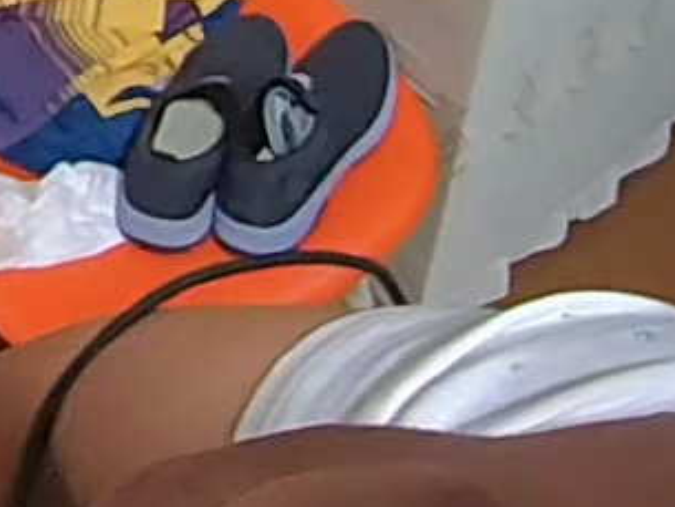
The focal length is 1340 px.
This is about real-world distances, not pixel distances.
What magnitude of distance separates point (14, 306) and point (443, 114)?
0.448 m

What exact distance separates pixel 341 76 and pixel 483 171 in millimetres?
215

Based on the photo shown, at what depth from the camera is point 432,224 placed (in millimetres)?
1376

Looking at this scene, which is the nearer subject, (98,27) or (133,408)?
(133,408)

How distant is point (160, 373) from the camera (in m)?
0.396

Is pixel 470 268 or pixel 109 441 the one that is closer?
pixel 109 441

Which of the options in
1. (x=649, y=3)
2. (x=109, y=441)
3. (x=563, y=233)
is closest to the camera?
(x=109, y=441)

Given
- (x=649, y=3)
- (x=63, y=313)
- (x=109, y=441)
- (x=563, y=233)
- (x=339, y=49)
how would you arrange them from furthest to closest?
(x=563, y=233) → (x=649, y=3) → (x=339, y=49) → (x=63, y=313) → (x=109, y=441)

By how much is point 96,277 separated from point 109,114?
15.4 centimetres

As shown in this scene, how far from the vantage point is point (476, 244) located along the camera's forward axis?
1.514 m

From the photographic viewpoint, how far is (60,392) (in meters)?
0.396

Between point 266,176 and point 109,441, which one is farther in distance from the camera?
point 266,176

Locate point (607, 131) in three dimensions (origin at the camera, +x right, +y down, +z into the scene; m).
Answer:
(0.327, -0.147, 1.612)

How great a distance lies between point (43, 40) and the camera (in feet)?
4.018

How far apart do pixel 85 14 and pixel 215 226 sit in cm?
25.5

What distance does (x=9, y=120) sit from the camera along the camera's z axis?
117.5 centimetres

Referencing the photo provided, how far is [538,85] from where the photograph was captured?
1.358 metres

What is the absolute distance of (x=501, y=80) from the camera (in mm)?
1291

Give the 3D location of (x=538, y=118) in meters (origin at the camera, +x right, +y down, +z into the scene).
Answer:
(0.214, -0.144, 1.417)

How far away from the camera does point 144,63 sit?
1.235m

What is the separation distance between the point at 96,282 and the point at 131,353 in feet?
2.511

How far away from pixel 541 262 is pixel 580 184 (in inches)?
4.36

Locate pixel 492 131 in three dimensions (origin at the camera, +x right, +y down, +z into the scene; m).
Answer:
(0.159, -0.125, 1.367)
